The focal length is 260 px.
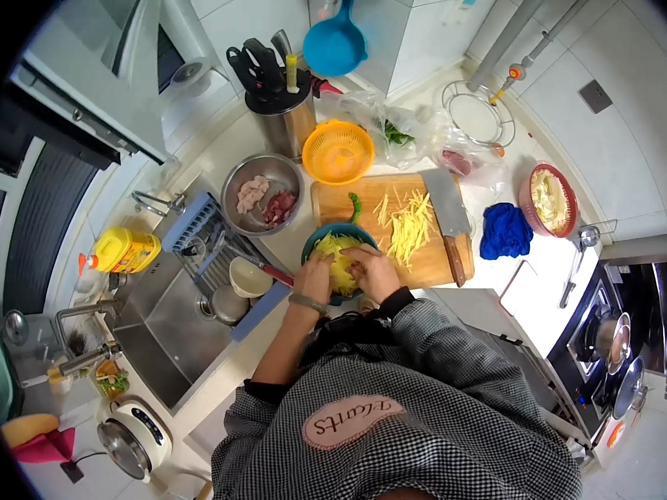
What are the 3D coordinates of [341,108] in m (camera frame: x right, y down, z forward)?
(0.012, -0.303, 0.492)

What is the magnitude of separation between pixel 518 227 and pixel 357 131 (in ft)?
1.773

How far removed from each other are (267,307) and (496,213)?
26.57 inches

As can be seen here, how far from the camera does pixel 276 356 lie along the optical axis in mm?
371

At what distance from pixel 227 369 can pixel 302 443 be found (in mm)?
467

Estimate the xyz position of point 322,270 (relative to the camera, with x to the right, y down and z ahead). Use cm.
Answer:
(-1.8, 3.5, 44.0)

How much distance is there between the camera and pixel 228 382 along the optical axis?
594 millimetres

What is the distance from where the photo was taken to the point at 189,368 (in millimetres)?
781

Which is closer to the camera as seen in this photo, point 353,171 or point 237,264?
point 353,171

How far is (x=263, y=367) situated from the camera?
0.368 meters

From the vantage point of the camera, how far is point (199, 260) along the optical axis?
71.7cm

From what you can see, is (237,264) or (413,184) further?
(237,264)

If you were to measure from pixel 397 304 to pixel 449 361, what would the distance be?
13.8cm

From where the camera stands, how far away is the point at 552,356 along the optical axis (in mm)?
586

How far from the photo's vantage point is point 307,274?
0.432 m

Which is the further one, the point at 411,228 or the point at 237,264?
the point at 237,264

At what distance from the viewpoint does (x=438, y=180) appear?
61.9cm

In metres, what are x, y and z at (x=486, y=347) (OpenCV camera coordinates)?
(0.249, 0.159, 0.344)

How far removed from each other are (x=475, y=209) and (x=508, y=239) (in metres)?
0.134

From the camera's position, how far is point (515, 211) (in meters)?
0.615

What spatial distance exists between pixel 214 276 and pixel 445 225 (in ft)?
2.187
